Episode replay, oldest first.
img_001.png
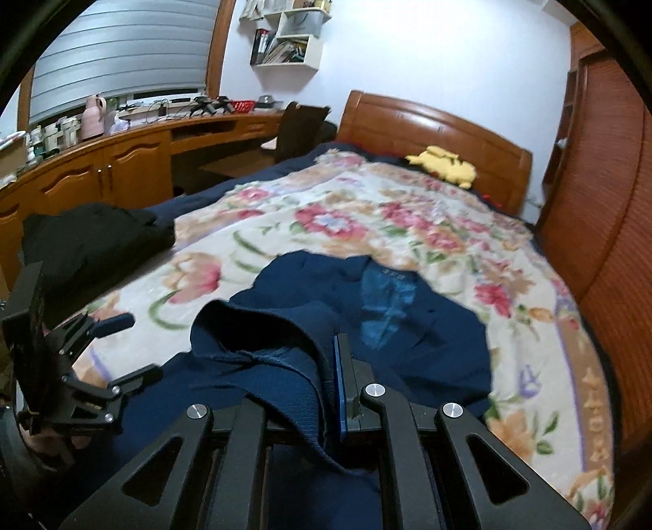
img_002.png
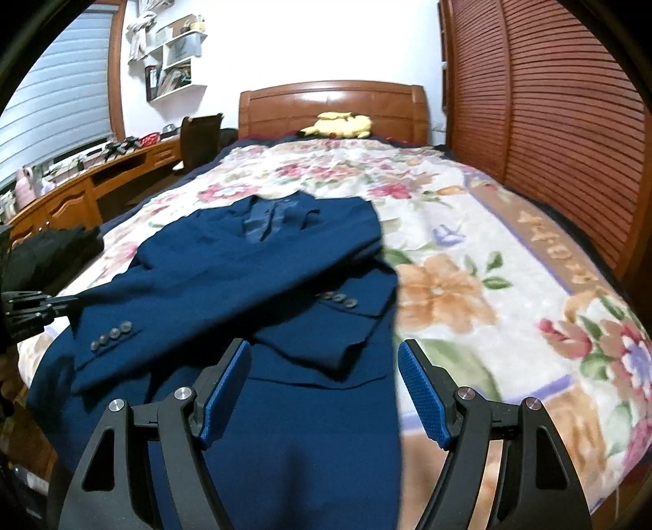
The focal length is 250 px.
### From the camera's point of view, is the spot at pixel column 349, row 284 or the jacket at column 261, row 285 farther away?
The spot at pixel column 349, row 284

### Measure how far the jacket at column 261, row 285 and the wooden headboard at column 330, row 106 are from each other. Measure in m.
1.7 m

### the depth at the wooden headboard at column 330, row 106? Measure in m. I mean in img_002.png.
1.5 m

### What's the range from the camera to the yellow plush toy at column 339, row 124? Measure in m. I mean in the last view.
1.4 m

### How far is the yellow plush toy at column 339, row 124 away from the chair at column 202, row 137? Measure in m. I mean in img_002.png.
0.9 m

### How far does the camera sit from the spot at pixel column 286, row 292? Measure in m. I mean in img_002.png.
0.3 m

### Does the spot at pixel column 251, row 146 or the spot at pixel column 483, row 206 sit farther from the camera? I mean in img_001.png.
The spot at pixel column 251, row 146

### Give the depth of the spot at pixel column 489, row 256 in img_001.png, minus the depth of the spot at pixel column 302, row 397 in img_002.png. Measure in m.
0.5 m

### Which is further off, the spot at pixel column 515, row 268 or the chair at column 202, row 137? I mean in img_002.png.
The chair at column 202, row 137

